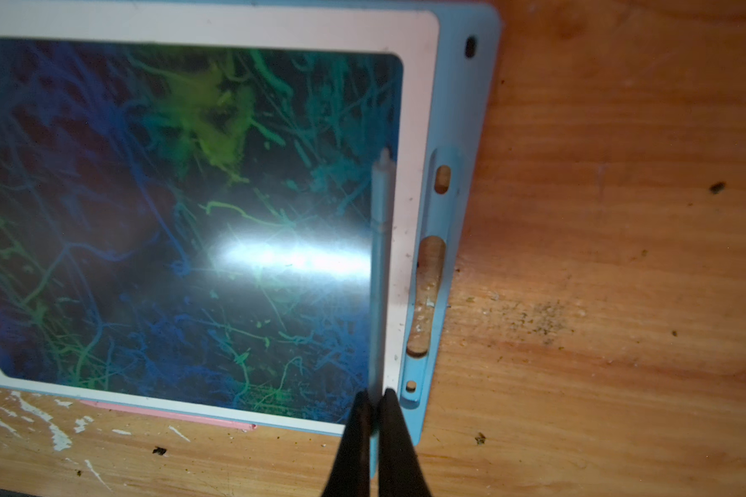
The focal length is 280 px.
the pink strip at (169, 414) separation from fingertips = 163 millimeters
